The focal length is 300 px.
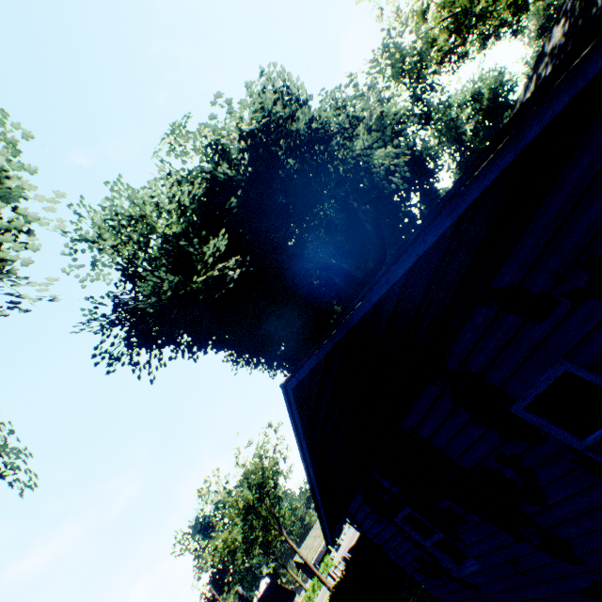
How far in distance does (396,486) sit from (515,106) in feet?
52.8

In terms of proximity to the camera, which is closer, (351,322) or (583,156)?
(583,156)

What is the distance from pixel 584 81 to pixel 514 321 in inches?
86.8

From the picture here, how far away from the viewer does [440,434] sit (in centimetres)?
480

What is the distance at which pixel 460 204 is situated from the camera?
2.59m

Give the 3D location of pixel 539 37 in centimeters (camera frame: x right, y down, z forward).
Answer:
(5941, -6574, 7500)

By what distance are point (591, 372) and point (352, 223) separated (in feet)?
73.4

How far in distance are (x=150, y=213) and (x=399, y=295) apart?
14871mm

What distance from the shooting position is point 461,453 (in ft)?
15.5

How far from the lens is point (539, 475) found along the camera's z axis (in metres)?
4.03

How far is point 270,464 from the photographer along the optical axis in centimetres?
3912

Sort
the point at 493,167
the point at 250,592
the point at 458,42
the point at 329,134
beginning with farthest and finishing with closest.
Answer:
the point at 250,592, the point at 458,42, the point at 329,134, the point at 493,167

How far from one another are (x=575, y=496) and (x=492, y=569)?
3145 mm

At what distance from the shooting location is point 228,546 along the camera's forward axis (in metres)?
53.6

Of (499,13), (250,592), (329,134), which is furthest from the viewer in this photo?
(250,592)

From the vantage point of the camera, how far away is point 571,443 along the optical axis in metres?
3.53

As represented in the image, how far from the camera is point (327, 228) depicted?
24.0m

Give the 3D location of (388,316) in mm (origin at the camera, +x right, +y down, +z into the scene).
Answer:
(1260, 222, 4312)

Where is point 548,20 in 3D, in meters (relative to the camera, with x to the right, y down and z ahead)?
(56.97, -64.54, 69.19)

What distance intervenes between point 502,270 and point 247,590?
108 m

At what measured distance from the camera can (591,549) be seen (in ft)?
13.4

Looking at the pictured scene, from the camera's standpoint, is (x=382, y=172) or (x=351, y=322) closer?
(x=351, y=322)

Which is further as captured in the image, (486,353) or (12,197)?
(12,197)
